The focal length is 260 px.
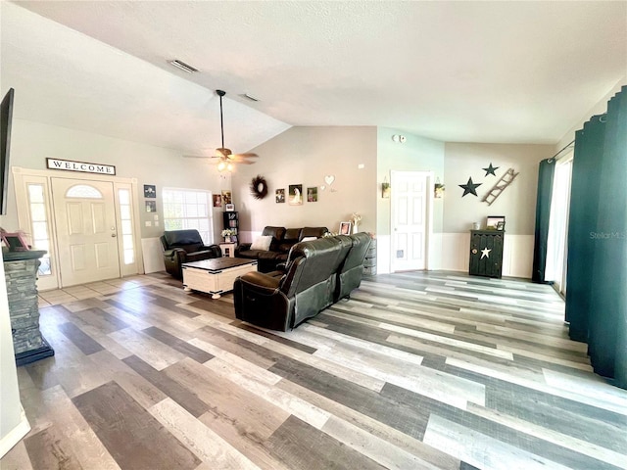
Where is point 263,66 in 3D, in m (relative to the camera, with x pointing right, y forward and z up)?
(-0.62, 3.19, 2.09)

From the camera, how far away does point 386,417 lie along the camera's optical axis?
5.65ft

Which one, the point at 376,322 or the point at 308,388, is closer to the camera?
the point at 308,388

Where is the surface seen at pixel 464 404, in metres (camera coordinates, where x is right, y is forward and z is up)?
(1.07, 1.83, -1.20)

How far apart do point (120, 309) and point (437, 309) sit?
4416 millimetres

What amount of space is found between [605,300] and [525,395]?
1.07 meters

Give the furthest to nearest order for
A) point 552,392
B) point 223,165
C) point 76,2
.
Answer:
1. point 223,165
2. point 76,2
3. point 552,392

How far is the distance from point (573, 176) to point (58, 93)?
6.83m

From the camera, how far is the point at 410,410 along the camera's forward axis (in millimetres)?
1778

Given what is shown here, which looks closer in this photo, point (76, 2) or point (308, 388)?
point (308, 388)

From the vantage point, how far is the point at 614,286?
79.7 inches

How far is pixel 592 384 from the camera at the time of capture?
2.03 meters

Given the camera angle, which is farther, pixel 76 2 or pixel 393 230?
pixel 393 230

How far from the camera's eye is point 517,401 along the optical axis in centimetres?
185

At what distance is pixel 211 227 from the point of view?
24.0ft

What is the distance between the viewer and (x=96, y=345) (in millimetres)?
2682

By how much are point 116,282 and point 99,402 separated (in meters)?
4.05

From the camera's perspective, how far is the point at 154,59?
3.35m

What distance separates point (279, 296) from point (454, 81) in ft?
10.4

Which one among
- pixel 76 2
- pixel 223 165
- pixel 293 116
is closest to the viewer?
pixel 76 2

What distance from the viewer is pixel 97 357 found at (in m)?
2.45

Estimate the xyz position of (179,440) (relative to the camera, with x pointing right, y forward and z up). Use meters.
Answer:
(-0.80, 1.55, -1.23)

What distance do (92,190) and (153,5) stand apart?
425cm
